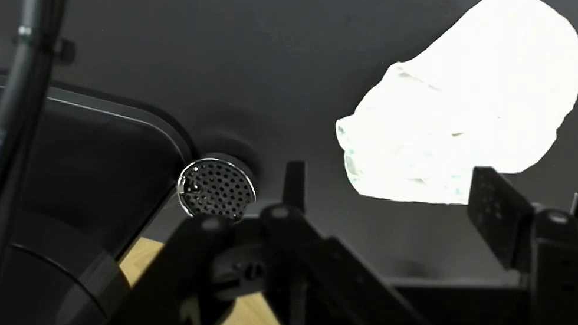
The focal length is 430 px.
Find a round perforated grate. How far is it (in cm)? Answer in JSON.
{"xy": [216, 189], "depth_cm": 47.9}
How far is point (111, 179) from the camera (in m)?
0.40
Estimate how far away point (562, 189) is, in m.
0.47
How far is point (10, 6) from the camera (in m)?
0.45
